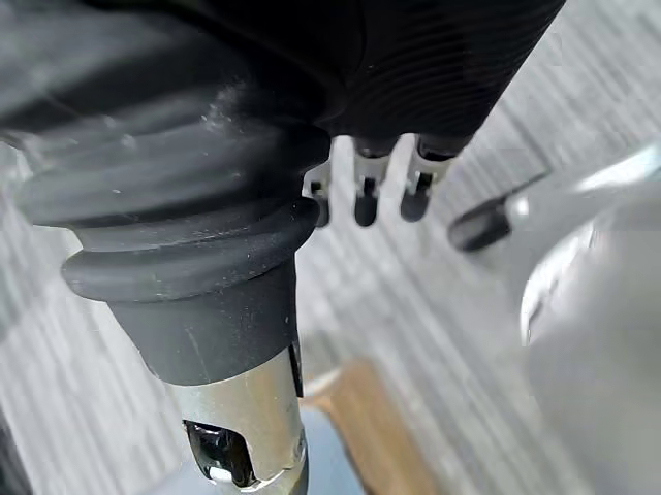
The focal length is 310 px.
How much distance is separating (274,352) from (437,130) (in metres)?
0.075

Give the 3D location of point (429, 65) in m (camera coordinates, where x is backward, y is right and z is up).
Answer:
(-0.062, 0.021, 0.039)

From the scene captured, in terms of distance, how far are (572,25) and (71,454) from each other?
1.735m

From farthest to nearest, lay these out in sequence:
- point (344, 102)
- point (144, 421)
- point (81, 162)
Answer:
point (144, 421)
point (344, 102)
point (81, 162)

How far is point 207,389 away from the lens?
74mm

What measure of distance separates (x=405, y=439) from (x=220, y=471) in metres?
0.656

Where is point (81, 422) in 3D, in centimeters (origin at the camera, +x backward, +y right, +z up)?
(-102.6, -79.3, -53.0)

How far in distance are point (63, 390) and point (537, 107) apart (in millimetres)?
1494

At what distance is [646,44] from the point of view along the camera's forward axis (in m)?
0.460

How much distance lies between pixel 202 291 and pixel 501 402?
658 mm

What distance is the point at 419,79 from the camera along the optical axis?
0.066m

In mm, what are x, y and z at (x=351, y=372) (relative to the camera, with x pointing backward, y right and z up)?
(-641, 60, -228)

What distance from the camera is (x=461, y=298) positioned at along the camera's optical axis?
57.4 cm

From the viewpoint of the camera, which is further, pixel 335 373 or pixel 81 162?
pixel 335 373

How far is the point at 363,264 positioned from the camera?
2.077 feet

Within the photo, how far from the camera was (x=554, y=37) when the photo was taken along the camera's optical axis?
499 mm

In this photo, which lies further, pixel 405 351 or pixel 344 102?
pixel 405 351

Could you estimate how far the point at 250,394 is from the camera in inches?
3.01

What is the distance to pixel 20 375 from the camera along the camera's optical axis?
1.131m

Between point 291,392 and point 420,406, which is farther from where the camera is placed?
point 420,406

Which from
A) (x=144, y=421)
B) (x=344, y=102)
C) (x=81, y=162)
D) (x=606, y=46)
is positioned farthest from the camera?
(x=144, y=421)

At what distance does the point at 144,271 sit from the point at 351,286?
598 millimetres

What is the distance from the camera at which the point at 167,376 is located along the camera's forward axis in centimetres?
7.2
